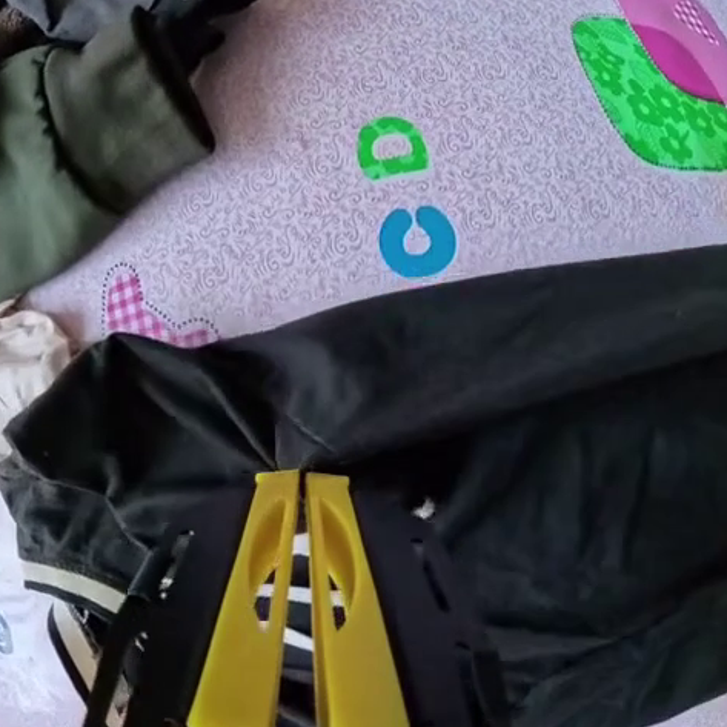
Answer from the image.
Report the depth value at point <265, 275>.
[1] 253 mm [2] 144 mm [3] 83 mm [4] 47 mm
[1]

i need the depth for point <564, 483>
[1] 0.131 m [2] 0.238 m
[2]

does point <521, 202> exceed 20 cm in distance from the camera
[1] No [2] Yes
[2]

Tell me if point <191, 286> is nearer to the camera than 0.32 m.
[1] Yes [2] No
[1]

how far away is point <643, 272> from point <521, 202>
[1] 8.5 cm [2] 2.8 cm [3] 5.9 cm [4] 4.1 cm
[1]

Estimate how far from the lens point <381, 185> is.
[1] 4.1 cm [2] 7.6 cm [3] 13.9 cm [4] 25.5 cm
[4]

